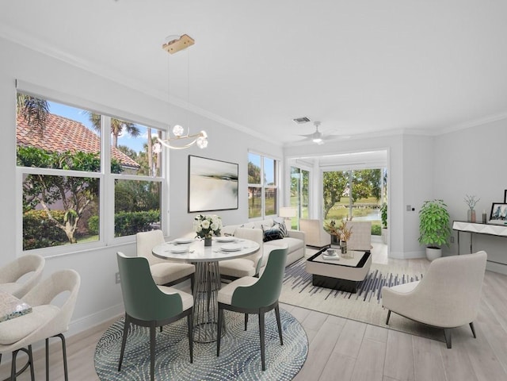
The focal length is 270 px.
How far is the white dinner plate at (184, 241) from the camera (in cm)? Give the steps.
Opposite edges: (174, 241), (194, 240)
Physical size ≈ 22.5 cm
Size in the image = √((194 - 174)² + (241 - 240)²) = 20 px
Depth = focal length × physical size / size in the image = 270 × 22.5 / 20 = 303.8 cm
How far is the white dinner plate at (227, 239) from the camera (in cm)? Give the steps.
Opposite edges: (216, 239), (235, 239)
Physical size ≈ 23.5 cm
Size in the image = 235 - 216 = 19 px
Depth = focal length × physical size / size in the image = 270 × 23.5 / 19 = 333.9 cm
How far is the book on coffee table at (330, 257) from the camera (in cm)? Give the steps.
Opposite edges: (322, 256), (339, 256)
Physical size ≈ 25.9 cm
Size in the image = 339 - 322 = 17 px
Depth = focal length × physical size / size in the image = 270 × 25.9 / 17 = 411.4 cm
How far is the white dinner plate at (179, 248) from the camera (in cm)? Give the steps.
Opposite edges: (170, 249), (188, 248)
Physical size ≈ 17.7 cm
Size in the image = √((188 - 170)² + (249 - 248)²) = 18 px
Depth = focal length × physical size / size in the image = 270 × 17.7 / 18 = 265.5 cm
